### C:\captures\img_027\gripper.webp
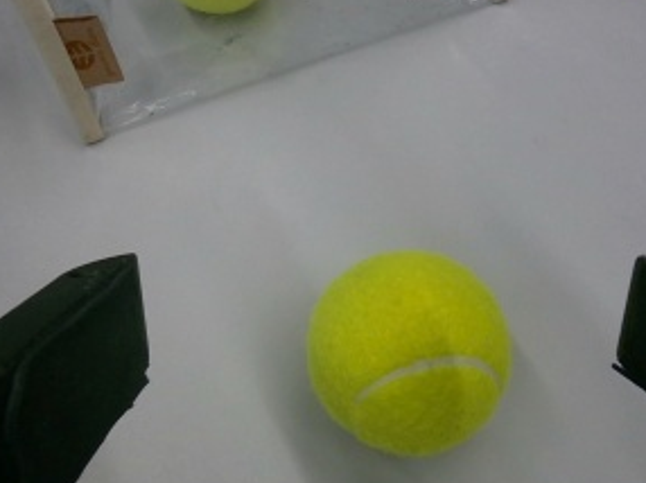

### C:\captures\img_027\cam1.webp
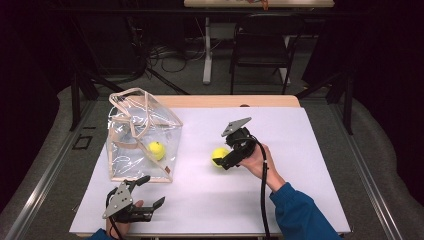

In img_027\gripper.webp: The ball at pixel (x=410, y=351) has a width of 6.3 centimetres.
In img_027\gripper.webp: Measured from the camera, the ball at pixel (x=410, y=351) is 13.4 centimetres away.
